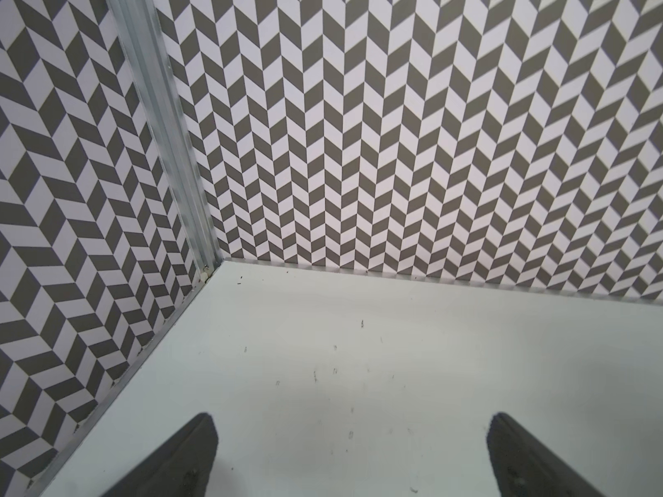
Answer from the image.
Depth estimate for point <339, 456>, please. 245 mm
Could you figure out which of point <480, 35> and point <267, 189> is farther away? point <267, 189>
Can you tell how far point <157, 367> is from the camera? 317 mm
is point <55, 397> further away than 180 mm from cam yep
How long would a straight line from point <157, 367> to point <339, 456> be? 225 mm
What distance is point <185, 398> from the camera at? 288 mm
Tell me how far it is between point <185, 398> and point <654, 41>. 599 mm
